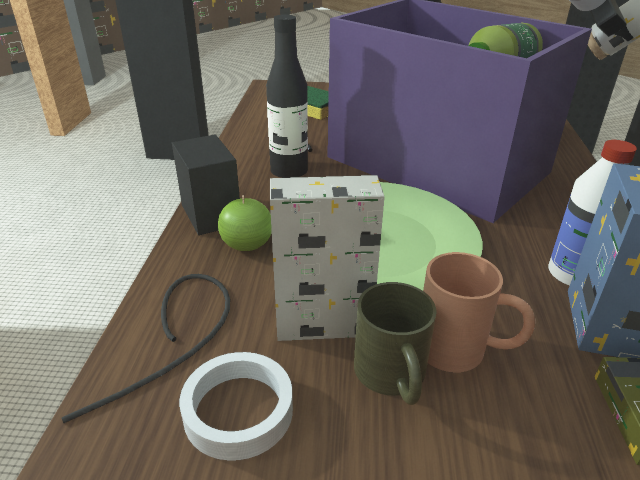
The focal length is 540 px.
Question: Out of pixel (434, 345) and the bottle at (287, 104), which is closer in?
Answer: pixel (434, 345)

Question: Tell me whether the jar at (616, 41) is closer to the camera than the box at (323, 252). (yes/no)
Answer: No.

Question: Tell me: pixel (440, 231) or pixel (608, 361), which is nearer the camera?
Answer: It looks like pixel (608, 361) is nearer.

